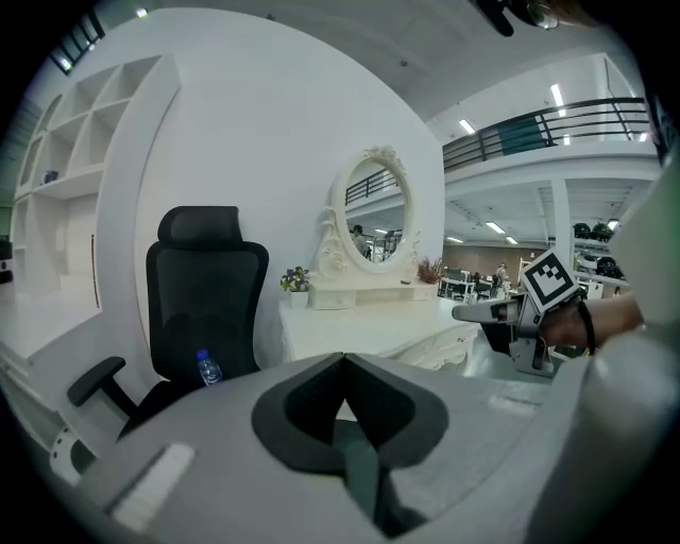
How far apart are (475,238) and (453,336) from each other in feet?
17.816

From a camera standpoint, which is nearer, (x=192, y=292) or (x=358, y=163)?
(x=192, y=292)

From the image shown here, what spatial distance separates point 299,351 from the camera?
0.334 meters

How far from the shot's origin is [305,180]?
690 millimetres

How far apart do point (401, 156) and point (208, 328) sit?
135.8 cm

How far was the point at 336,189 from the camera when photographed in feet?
2.241

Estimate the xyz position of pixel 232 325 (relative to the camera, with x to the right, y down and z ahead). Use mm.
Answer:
(-391, 189, 498)

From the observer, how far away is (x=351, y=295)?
644mm

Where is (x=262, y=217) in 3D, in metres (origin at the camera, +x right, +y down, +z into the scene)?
(-0.344, -0.248, 0.647)

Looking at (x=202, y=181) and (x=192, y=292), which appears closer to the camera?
(x=192, y=292)

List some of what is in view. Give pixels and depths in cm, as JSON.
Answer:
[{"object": "table", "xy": [373, 329], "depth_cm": 48.6}]

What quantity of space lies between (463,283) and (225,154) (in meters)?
5.923

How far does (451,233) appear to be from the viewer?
13.927 ft

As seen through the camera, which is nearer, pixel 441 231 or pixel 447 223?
pixel 441 231

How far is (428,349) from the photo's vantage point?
19.67 inches

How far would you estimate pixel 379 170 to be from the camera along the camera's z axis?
2.700 feet

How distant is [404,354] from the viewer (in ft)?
1.358
